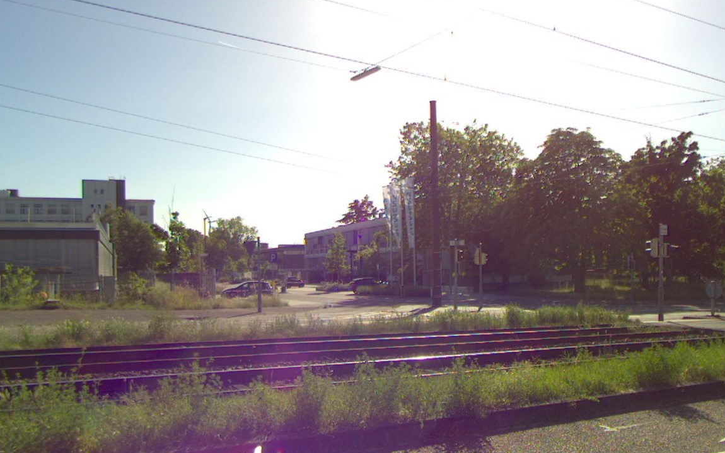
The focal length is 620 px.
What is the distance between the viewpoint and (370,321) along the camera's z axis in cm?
1501

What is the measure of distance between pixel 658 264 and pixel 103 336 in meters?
55.8

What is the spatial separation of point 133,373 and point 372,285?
158 ft

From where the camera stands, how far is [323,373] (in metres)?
9.02

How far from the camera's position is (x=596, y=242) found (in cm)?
4582

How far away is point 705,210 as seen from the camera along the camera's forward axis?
156 feet

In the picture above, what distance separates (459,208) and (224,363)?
190 ft

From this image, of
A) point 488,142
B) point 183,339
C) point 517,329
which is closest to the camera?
point 183,339

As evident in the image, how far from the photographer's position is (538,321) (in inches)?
689

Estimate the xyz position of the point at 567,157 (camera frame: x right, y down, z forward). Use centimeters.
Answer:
(1573, -508, 4874)

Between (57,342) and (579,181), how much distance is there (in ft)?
139

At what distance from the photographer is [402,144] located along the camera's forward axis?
66.6 metres

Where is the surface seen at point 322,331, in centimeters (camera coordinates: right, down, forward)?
(-90, 226, 1376)

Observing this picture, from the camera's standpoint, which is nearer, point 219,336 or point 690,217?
point 219,336

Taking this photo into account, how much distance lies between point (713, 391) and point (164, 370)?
24.1ft

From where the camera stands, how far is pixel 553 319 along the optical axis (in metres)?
18.1

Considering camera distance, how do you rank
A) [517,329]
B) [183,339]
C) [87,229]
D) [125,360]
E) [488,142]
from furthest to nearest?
[488,142] → [87,229] → [517,329] → [183,339] → [125,360]

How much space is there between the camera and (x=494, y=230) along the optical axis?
52881 millimetres

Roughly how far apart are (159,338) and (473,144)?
53.7 meters

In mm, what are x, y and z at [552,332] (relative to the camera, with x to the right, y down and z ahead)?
(4411, 2397, 14490)

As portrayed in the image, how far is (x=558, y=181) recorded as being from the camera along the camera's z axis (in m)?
47.0

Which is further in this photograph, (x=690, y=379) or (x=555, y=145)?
(x=555, y=145)

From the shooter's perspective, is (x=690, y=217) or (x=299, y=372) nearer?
(x=299, y=372)
